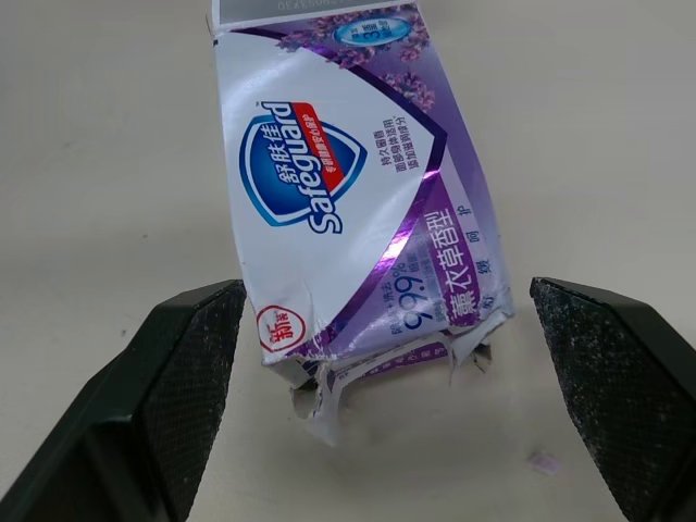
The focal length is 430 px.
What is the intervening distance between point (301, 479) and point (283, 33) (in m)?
0.110

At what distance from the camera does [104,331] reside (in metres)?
0.106

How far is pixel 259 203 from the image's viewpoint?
0.094 m

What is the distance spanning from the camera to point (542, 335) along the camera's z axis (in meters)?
0.104

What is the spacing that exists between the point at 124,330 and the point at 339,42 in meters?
0.092

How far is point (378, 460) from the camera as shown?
0.093 meters

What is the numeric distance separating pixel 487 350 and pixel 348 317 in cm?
4.1

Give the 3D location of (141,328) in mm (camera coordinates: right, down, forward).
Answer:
(-34, 11, 68)

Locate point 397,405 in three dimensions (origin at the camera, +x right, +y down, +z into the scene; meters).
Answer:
(0.011, 0.033, 0.099)

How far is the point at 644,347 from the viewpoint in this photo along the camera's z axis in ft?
0.214

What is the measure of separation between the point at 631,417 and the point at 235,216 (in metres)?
0.082

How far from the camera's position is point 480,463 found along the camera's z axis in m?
0.092

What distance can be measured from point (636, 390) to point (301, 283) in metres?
0.061

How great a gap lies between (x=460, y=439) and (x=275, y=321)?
50 millimetres

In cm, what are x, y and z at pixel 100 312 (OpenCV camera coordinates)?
(-6.4, 1.3, 10.9)

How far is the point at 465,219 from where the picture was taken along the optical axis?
91 mm

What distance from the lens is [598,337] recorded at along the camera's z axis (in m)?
0.076

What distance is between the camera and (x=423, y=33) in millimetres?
114
